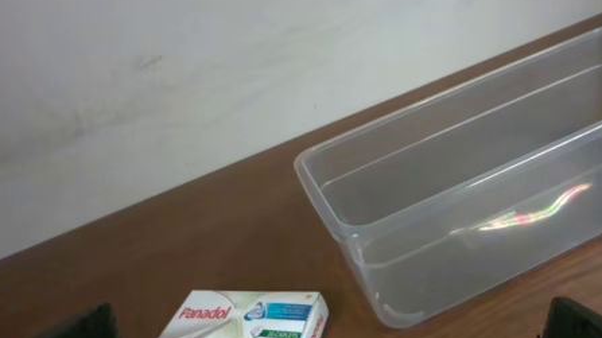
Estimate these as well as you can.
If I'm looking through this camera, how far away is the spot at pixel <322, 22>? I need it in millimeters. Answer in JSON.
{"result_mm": 595}
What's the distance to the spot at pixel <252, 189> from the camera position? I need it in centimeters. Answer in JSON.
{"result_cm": 55.7}
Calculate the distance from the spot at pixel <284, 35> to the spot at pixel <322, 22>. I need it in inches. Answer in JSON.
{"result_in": 2.2}
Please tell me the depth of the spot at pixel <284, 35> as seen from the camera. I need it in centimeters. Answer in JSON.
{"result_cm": 59.2}
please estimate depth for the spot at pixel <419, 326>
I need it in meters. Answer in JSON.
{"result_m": 0.291}
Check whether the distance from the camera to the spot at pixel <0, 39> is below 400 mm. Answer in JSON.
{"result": false}
